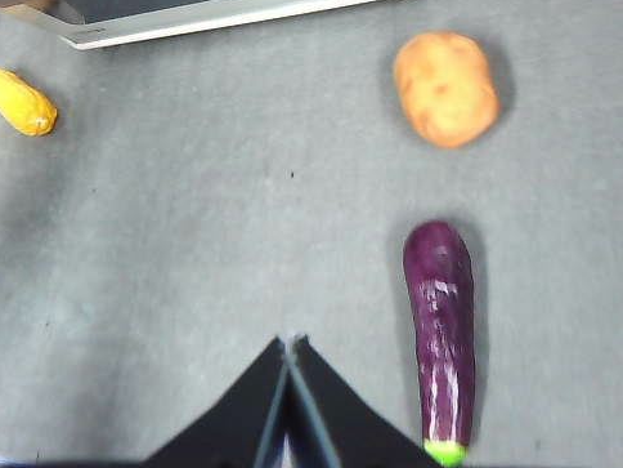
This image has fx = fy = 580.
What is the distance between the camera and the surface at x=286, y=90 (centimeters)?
That's 51.2 cm.
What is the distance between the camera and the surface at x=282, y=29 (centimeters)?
That's 53.4 cm.
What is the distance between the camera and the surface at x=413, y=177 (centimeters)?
That's 44.4 cm.
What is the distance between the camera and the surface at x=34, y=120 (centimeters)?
That's 58.5 cm.
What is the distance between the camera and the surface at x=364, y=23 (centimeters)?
That's 50.1 cm.
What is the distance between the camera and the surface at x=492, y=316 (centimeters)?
That's 39.3 cm.
